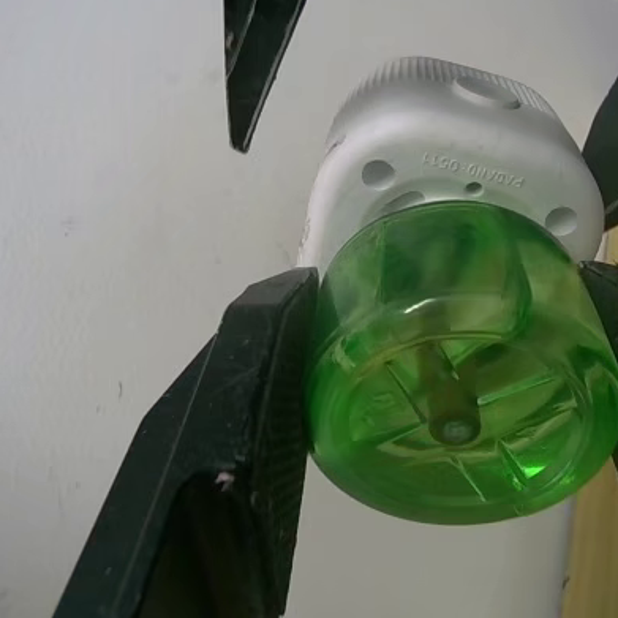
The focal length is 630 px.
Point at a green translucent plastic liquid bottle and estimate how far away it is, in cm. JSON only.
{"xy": [465, 389], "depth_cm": 7.7}
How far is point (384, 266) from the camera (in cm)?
8.2
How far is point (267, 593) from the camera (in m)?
0.064
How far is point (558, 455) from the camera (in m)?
0.080
